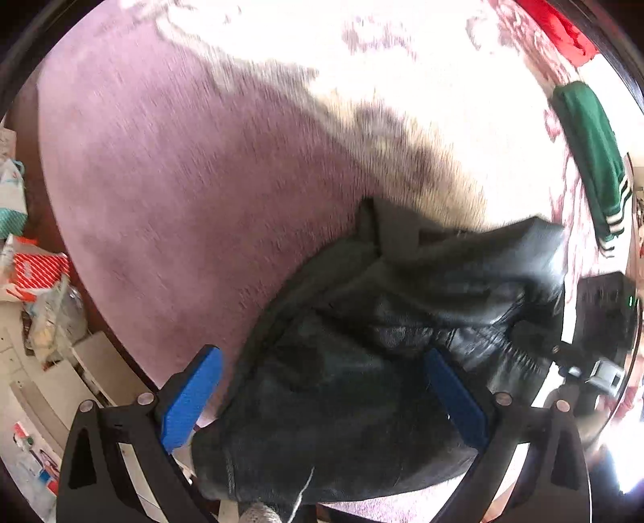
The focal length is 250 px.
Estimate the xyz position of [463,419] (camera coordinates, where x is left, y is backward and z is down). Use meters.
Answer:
(-0.051, -0.067, 0.053)

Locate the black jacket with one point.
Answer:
(386, 342)

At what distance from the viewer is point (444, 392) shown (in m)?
0.09

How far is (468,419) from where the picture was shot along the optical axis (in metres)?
0.06

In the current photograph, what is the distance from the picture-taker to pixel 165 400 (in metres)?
0.06

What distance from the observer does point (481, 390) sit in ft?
0.22

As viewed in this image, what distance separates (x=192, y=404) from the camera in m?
0.08

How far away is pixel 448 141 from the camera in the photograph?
0.13 m

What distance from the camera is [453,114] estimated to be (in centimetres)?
12.6

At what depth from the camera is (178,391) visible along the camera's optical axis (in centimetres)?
7.0

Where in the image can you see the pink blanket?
[181,181]
